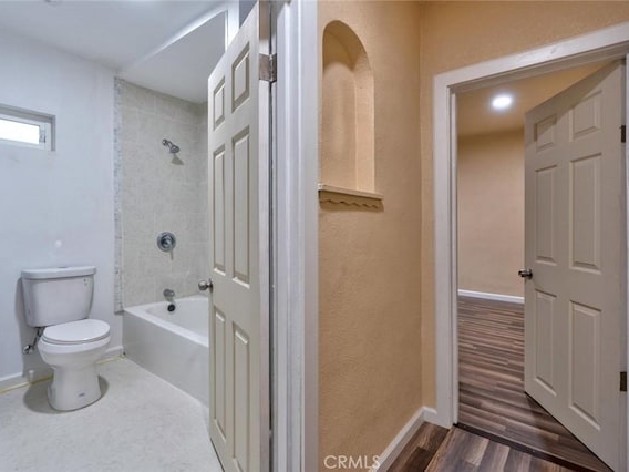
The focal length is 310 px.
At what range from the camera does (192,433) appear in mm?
1729

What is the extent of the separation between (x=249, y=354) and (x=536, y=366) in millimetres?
1911

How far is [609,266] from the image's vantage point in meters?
1.49

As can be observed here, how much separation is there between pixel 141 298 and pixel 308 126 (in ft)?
8.46

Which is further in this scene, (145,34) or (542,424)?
(145,34)

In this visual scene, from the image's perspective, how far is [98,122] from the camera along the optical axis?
258cm

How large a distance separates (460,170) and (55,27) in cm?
511

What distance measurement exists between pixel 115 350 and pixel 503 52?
3.49m

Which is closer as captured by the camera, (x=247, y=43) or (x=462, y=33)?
(x=247, y=43)

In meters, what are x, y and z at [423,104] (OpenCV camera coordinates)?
(0.64, -0.77, 1.84)

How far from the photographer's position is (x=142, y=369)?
248cm

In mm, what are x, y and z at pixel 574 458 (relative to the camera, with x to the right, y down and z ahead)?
(1280, 1095, 1545)

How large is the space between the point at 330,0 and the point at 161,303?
279 cm

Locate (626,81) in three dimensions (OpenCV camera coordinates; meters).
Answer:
(1.37, -0.68, 1.38)

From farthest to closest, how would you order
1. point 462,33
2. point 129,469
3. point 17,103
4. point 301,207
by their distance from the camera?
point 17,103 > point 462,33 > point 129,469 > point 301,207

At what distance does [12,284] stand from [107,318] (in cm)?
70

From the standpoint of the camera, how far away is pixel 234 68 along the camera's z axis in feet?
4.22

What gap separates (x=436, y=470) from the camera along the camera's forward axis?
4.80 ft

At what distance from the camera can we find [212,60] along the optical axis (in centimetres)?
239

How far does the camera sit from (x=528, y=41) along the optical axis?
1564mm

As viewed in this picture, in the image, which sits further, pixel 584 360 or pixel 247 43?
pixel 584 360

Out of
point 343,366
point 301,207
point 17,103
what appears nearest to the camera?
point 301,207

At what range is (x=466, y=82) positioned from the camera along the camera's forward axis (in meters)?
1.72
